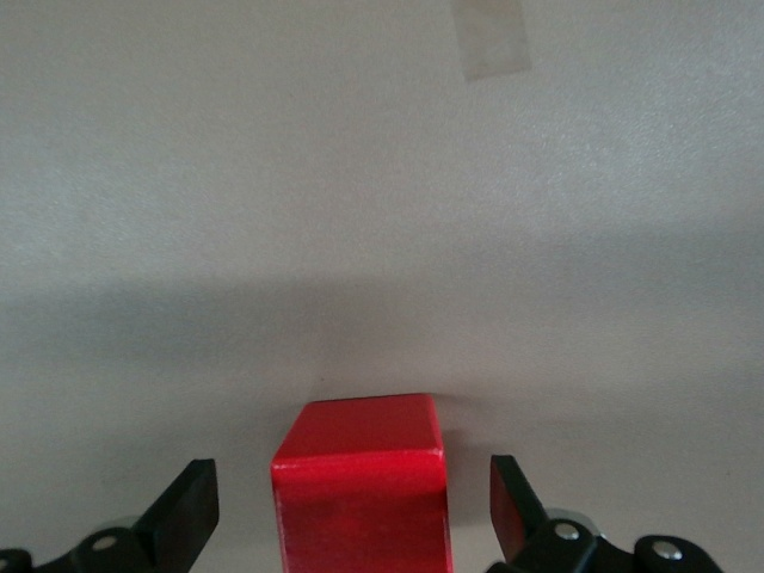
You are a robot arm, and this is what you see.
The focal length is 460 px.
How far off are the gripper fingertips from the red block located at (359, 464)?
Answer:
roughly 3.6cm
